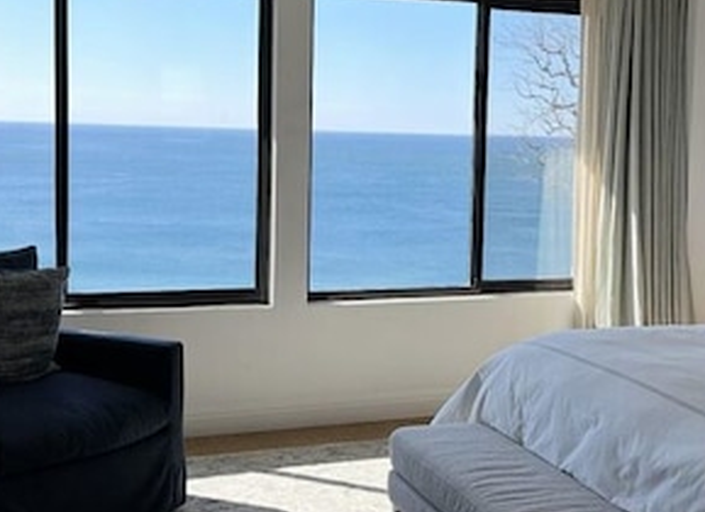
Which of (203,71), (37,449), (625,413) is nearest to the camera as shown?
(625,413)

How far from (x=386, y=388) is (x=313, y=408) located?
14.2 inches

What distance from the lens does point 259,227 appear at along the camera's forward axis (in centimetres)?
497

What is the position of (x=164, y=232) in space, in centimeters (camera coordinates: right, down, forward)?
(-83, -11, 493)

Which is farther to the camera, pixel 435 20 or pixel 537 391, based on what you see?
pixel 435 20

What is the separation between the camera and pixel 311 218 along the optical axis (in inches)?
197

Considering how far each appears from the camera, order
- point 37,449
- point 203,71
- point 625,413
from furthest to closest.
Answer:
point 203,71, point 37,449, point 625,413

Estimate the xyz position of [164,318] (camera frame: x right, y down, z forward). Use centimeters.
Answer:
(-80, 26, 479)

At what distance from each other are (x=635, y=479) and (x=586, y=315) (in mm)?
2707

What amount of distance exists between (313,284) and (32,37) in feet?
5.32

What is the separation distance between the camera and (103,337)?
408 centimetres

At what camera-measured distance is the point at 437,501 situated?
123 inches

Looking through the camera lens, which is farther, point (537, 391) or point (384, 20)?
point (384, 20)

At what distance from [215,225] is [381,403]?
1.14 meters

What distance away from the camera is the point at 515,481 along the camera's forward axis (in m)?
2.94

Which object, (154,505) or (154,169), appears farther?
(154,169)

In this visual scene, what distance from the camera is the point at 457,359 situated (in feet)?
17.3

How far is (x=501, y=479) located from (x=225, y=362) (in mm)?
2165

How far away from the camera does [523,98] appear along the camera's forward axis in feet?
17.5

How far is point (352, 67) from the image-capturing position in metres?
5.12

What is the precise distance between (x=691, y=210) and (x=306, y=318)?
202cm

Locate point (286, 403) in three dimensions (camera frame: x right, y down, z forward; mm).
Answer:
(-292, 663, 5021)

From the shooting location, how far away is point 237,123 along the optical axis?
4.94 m
